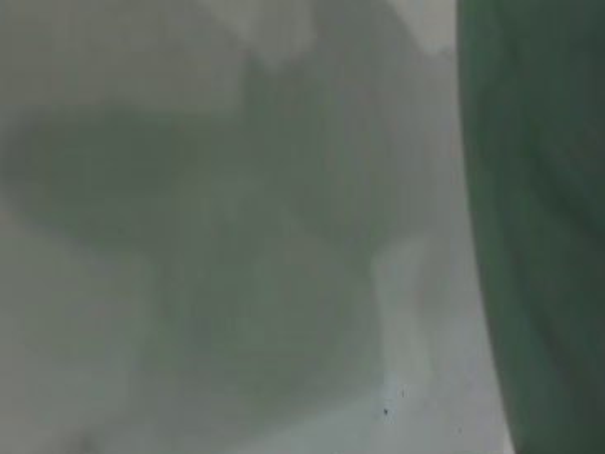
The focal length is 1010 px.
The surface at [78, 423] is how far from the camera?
Depth: 21.7 centimeters.
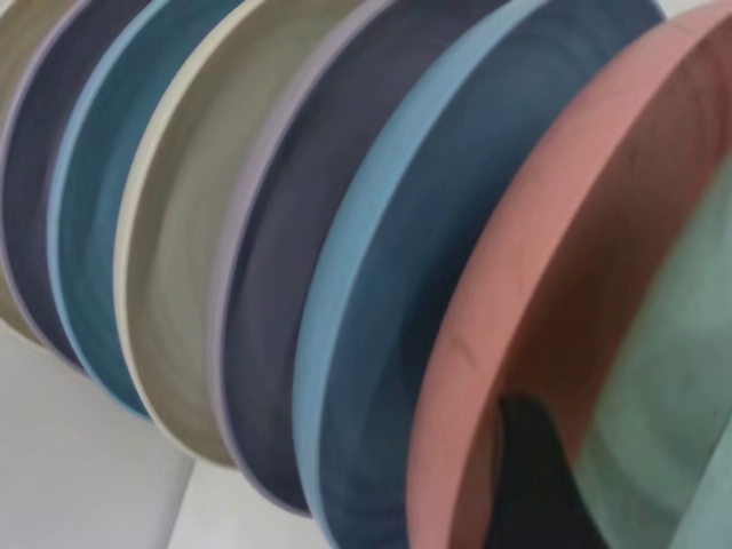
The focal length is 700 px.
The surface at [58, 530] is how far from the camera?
Depth: 42.6 centimeters.
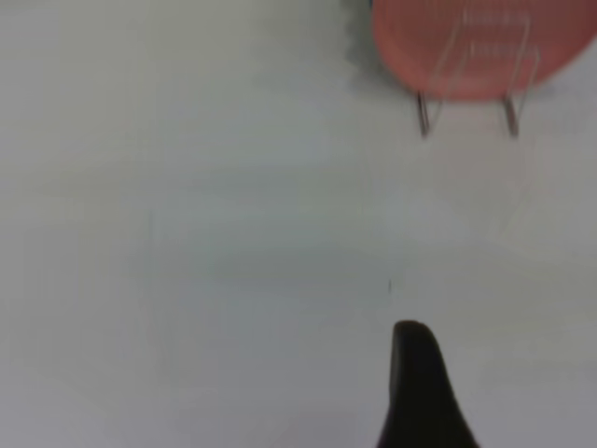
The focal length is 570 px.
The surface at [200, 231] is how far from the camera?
Depth: 49.8 centimeters.
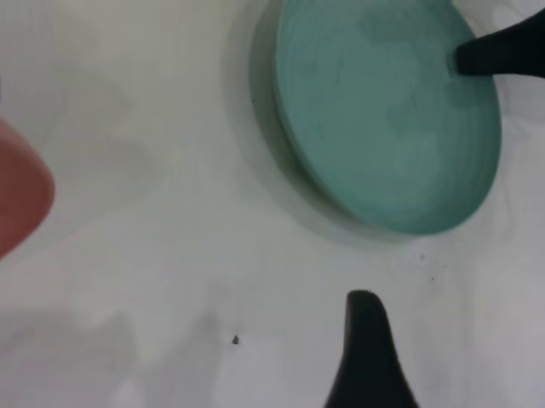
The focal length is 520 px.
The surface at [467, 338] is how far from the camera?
Depth: 37.4 centimeters.
